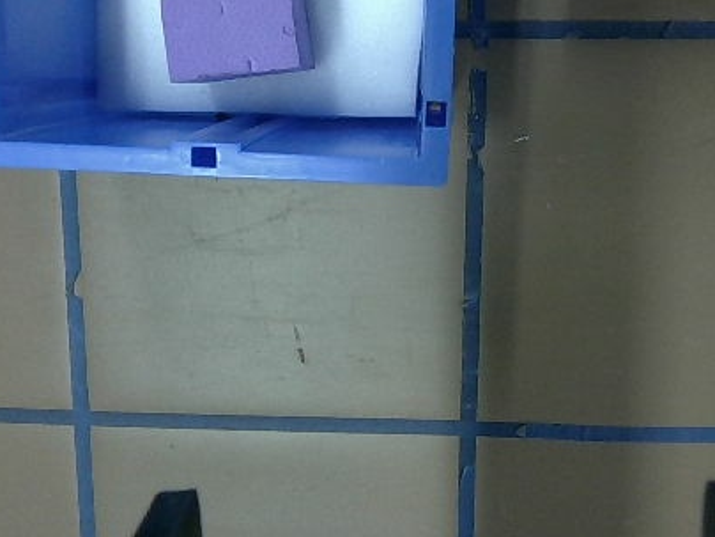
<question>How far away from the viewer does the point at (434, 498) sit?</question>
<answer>51.4 centimetres</answer>
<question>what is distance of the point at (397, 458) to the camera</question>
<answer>50.9 centimetres</answer>
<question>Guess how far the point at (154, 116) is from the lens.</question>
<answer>44.1 centimetres</answer>
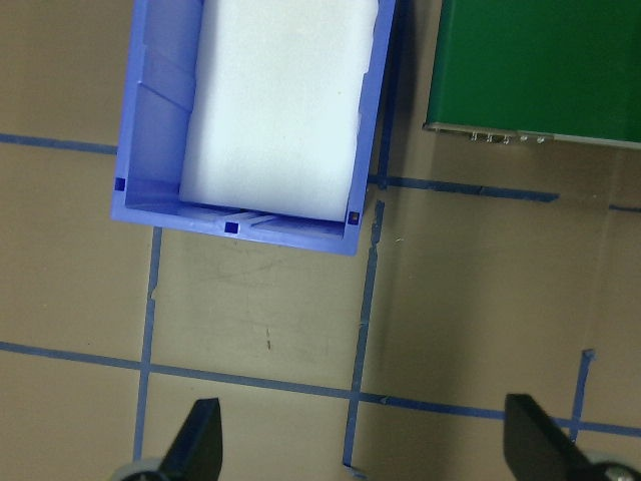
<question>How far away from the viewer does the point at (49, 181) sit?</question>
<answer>51.6 centimetres</answer>
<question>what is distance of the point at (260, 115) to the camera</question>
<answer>46.1 centimetres</answer>
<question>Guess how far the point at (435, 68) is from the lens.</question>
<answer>40.6 centimetres</answer>
